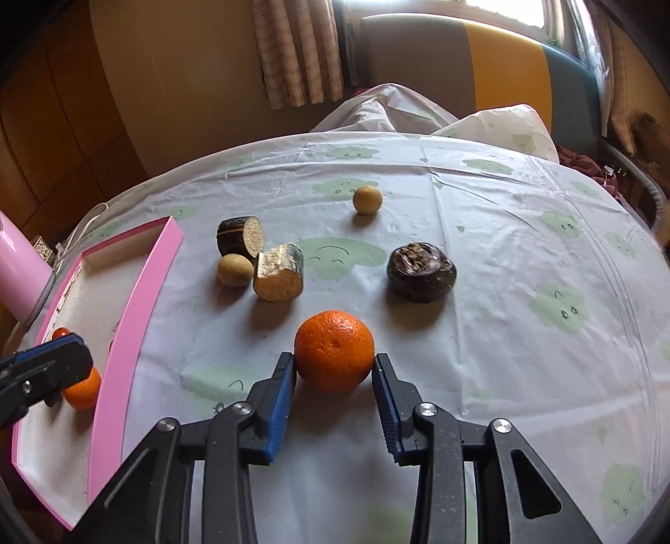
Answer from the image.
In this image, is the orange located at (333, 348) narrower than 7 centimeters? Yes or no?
yes
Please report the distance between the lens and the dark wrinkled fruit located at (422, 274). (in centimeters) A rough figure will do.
14
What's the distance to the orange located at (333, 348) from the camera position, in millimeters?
103
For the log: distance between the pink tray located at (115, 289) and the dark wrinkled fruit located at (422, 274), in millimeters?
292
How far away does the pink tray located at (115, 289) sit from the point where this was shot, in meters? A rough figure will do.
0.20
